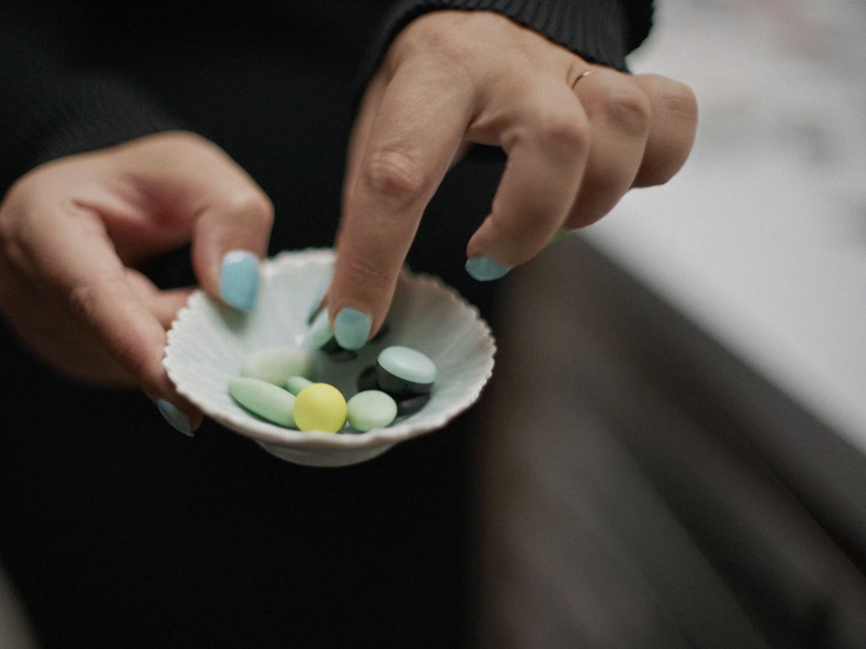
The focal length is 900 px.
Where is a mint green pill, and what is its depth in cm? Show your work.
Location: (277, 365)
Opposite edges: (242, 367), (313, 363)
Apparent size = √((313 − 242)² + (367 − 363)²) = 71 px
Physical size ≈ 2.0 cm
Distance from the camera = focal length × physical size ÷ apparent size = 900 × 2.0 ÷ 71 = 25.4 cm
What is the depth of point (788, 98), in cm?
29.2
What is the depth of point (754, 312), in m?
0.262
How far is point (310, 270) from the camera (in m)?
0.273
